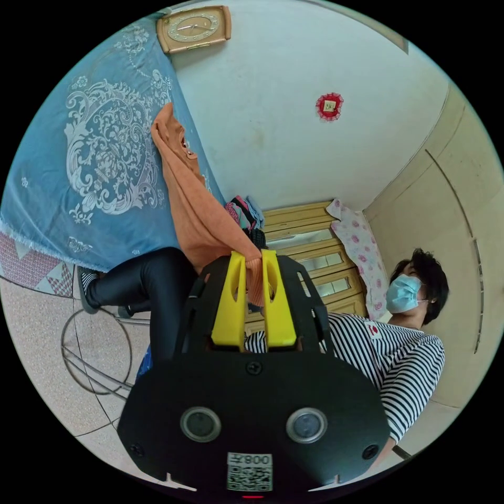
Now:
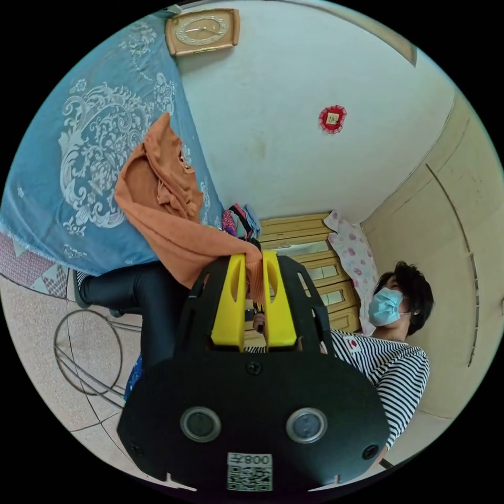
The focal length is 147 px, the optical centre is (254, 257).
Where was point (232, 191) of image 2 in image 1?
[233, 183]
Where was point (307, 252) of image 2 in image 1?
[311, 241]
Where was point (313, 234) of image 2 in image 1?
[316, 222]
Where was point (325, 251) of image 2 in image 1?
[329, 239]
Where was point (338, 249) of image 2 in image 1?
[342, 237]
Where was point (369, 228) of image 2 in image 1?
[371, 215]
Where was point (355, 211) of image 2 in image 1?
[356, 198]
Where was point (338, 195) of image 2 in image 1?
[339, 182]
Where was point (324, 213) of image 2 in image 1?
[326, 202]
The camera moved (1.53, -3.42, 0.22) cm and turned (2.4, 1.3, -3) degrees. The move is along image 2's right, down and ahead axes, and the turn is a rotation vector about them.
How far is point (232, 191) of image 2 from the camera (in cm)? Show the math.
Match in image 1: (233, 183)
Lens distortion: too large to triangulate
Depth by eye ≈ 158.5 cm
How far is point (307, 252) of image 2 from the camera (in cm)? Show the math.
Match in image 1: (311, 241)
Lens distortion: small
Without the rotation = (311, 241) rotated by (-2.4, -1.3, 3) degrees = (308, 250)
Disparity in y = 250 - 252 = -2 px, too small to triangulate
Depth by eye ≈ 206.8 cm
